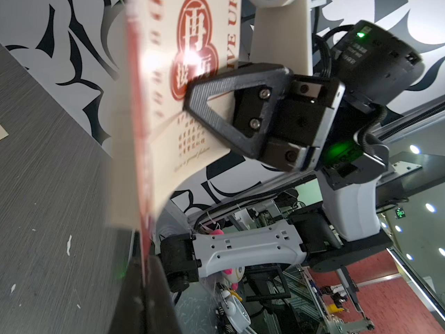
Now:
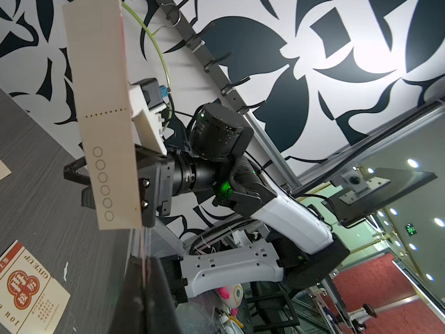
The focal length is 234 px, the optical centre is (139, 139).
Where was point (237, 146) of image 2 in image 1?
moved
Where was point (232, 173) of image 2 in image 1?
moved
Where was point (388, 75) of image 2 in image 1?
[442, 47]
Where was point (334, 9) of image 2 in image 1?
out of view
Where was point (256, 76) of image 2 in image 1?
hidden
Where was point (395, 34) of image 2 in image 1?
out of view
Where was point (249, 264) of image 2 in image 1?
[269, 247]
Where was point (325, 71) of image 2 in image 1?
hidden
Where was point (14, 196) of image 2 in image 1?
[11, 162]
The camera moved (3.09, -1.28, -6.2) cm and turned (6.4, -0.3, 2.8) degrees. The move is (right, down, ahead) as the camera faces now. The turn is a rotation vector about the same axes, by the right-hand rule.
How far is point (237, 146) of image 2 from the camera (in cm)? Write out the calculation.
In image 1: it moved, so can't triangulate
Estimated depth ≈ 30.3 cm
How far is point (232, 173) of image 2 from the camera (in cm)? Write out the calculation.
In image 1: it moved, so can't triangulate
Estimated depth ≈ 32.3 cm
